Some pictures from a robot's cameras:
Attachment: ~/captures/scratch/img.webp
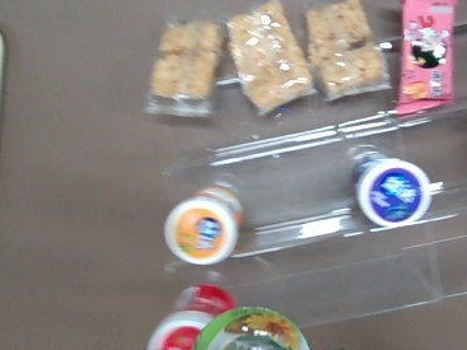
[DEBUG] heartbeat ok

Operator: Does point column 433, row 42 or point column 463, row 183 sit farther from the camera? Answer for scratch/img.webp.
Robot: Point column 463, row 183
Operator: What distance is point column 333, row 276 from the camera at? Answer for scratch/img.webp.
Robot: 564 mm
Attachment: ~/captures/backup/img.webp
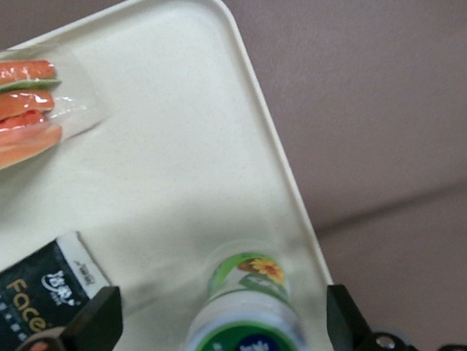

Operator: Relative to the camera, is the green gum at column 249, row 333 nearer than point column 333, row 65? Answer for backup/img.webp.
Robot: Yes
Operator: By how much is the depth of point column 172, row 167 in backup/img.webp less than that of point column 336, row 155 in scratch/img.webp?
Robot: 332 mm
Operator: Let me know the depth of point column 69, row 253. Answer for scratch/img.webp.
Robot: 602 mm
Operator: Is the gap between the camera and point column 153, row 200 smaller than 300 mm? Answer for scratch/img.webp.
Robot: No
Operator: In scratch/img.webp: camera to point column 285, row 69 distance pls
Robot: 503 mm
